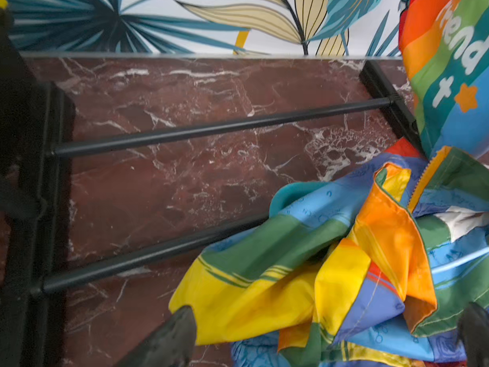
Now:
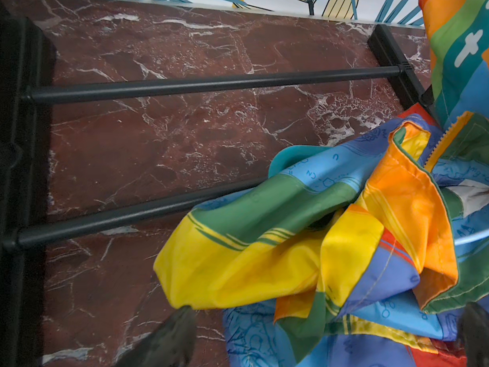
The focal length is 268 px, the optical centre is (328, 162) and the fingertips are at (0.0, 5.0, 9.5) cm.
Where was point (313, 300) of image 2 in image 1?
[310, 330]
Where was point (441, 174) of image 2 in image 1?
[428, 202]
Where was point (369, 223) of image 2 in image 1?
[358, 257]
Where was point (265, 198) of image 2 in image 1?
[266, 237]
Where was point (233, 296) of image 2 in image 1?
[239, 330]
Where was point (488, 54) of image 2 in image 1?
[460, 97]
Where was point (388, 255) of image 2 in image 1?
[374, 286]
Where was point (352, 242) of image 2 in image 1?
[342, 275]
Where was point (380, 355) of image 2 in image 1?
out of view
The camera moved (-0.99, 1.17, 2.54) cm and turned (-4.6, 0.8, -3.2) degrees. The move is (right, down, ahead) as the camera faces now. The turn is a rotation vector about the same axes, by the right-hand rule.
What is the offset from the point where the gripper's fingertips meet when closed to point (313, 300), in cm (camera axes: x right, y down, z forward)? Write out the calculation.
Match in image 1: (310, 330)
Lens distortion: small
With the camera's turn undone = (310, 330) rotated by (4.6, -0.8, 3.2) degrees = (299, 300)
Parallax in x = 299 - 313 = -14 px
Pixels from centre = 299 - 328 = -29 px
Depth = (focal length * move right - pixels from centre * move ahead) / parallax = (268 * (-0.99) - (-29) * 2.54) / (-14) = (-265.32 - (-73.66)) / (-14) = -191.66 / (-14) = 13.7 cm
Right of the camera ~ -0.7 cm
Down from the camera ~ 6.6 cm
From the fingertips = (right, down, depth) - fingertips = (-0.7, 6.6, 13.7) - (0.0, 5.0, 9.5) = (-0.7, 1.6, 4.2) cm
Would closing now pinch that exact spot? no
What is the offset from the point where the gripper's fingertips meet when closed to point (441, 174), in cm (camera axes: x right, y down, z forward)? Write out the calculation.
Match in image 1: (428, 202)
Lens distortion: small
With the camera's turn undone = (428, 202) rotated by (4.6, -0.8, 3.2) degrees = (421, 185)
Parallax in x = 421 - 441 = -20 px
Pixels from centre = 421 - 328 = 93 px
Depth = (focal length * move right - pixels from centre * move ahead) / parallax = (268 * (-0.99) - 93 * 2.54) / (-20) = (-265.32 - 236.22) / (-20) = -501.54 / (-20) = 25.1 cm
Right of the camera ~ 10.7 cm
Down from the camera ~ 1.0 cm
From the fingertips = (right, down, depth) - fingertips = (10.7, 1.0, 25.1) - (0.0, 5.0, 9.5) = (10.7, -4.0, 15.6) cm
Would closing now pinch that exact spot? no
